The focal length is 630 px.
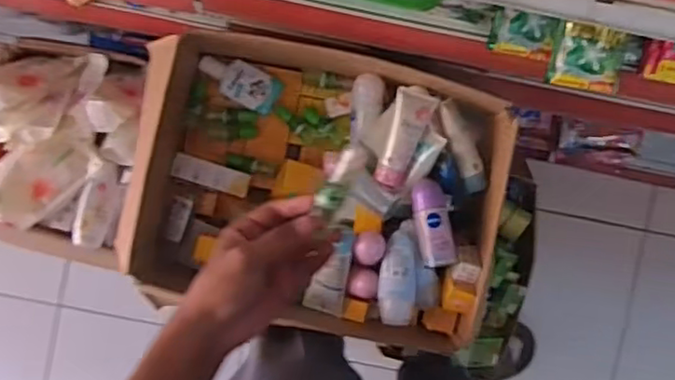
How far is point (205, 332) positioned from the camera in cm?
44.9

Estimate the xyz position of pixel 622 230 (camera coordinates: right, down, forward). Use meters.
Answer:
(0.625, 0.089, 1.386)

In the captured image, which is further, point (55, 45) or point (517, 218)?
point (517, 218)

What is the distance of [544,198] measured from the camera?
145.0 cm

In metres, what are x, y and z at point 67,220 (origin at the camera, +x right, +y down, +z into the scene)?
(-0.428, 0.048, 1.003)

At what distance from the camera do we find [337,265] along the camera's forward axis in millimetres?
755

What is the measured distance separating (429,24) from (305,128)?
0.814 ft

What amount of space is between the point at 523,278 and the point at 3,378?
125.8 centimetres

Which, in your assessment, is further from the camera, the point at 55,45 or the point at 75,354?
the point at 75,354

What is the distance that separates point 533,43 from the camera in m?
0.652

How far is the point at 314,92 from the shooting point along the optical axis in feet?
2.820

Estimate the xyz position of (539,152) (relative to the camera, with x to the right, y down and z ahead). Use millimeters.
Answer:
(393, -73, 1229)

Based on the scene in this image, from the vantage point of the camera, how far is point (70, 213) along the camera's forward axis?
1000mm

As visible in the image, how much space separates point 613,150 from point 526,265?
28.6 centimetres

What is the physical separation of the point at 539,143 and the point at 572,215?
0.292 metres

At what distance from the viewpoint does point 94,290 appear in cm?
139.3

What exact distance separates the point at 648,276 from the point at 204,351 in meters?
1.206

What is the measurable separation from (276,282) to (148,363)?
10.9cm

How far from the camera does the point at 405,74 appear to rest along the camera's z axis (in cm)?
77.5

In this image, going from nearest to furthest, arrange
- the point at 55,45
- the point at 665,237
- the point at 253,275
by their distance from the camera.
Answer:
1. the point at 253,275
2. the point at 55,45
3. the point at 665,237

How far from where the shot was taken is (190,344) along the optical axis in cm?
44.4

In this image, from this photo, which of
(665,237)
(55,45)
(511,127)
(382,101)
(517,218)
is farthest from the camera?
(665,237)

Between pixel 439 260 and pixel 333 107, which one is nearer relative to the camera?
pixel 439 260
